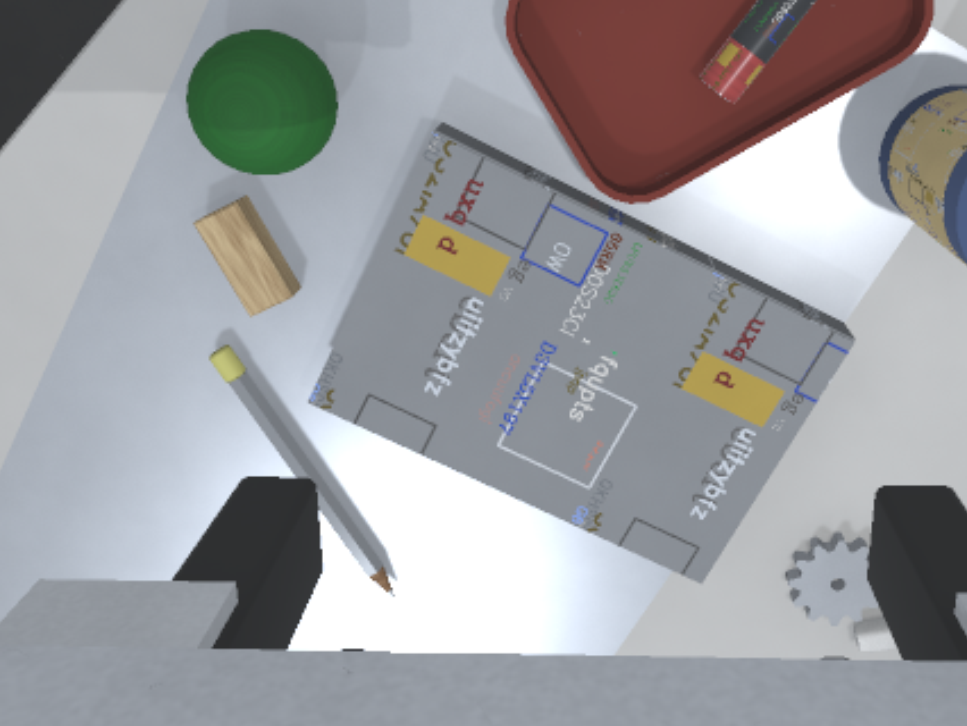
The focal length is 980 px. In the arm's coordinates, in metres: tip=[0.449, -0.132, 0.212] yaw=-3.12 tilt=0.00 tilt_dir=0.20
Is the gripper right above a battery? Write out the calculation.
Battery: pixel (770, 21)
Where the gripper would land: (599, 135)
Offset right in the image ≈ 0.066 m
Offset up in the image ≈ 0.048 m
Image right, in the arm's axes = (cos(yaw), sin(yaw)) = (cos(-3.12), sin(-3.12)) = (-1.000, -0.022)
Image up, in the arm's axes = (-sin(yaw), cos(yaw)) = (0.022, -1.000)
Move = offset right × image right + offset up × image up = 0.066 × (-1.000, -0.022) + 0.048 × (0.022, -1.000) = (-0.065, -0.049) m
Goal = tip + move = (0.449, -0.132) + (-0.065, -0.049) = (0.384, -0.181) m
Distance to move = √((-0.065)² + (-0.049)²) = 0.081 m
Lined up (within 0.02 m)? 0.081 ≥ 0.02, so no
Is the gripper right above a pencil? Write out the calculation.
Pencil: pixel (298, 463)
Where the gripper would land: (599, 135)
Offset right in the image ≈ -0.137 m
Offset up in the image ≈ -0.150 m
Image right, in the arm's axes = (cos(yaw), sin(yaw)) = (cos(-3.12), sin(-3.12)) = (-1.000, -0.022)
Image up, in the arm's axes = (-sin(yaw), cos(yaw)) = (0.022, -1.000)
Move = offset right × image right + offset up × image up = -0.137 × (-1.000, -0.022) + (-0.150) × (0.022, -1.000) = (0.134, 0.153) m
Goal = tip + move = (0.449, -0.132) + (0.134, 0.153) = (0.583, 0.021) m
Distance to move = √(0.134² + 0.153²) = 0.203 m
Lined up (within 0.02 m)? 0.203 ≥ 0.02, so no
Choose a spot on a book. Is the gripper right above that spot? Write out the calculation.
Book: pixel (577, 357)
Where the gripper would land: (599, 135)
Offset right in the image ≈ -0.009 m
Offset up in the image ≈ -0.092 m
Image right, in the arm's axes = (cos(yaw), sin(yaw)) = (cos(-3.12), sin(-3.12)) = (-1.000, -0.022)
Image up, in the arm's axes = (-sin(yaw), cos(yaw)) = (0.022, -1.000)
Move = offset right × image right + offset up × image up = -0.009 × (-1.000, -0.022) + (-0.092) × (0.022, -1.000) = (0.007, 0.092) m
Goal = tip + move = (0.449, -0.132) + (0.007, 0.092) = (0.456, -0.040) m
Distance to move = √(0.007² + 0.092²) = 0.092 m
Lined up (within 0.02 m)? 0.092 ≥ 0.02, so no
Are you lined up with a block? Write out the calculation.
Block: pixel (248, 255)
Where the gripper would land: (599, 135)
Offset right in the image ≈ -0.149 m
Offset up in the image ≈ -0.049 m
Image right, in the arm's axes = (cos(yaw), sin(yaw)) = (cos(-3.12), sin(-3.12)) = (-1.000, -0.022)
Image up, in the arm's axes = (-sin(yaw), cos(yaw)) = (0.022, -1.000)
Move = offset right × image right + offset up × image up = -0.149 × (-1.000, -0.022) + (-0.049) × (0.022, -1.000) = (0.148, 0.052) m
Goal = tip + move = (0.449, -0.132) + (0.148, 0.052) = (0.597, -0.080) m
Distance to move = √(0.148² + 0.052²) = 0.157 m
Lined up (within 0.02 m)? 0.157 ≥ 0.02, so no
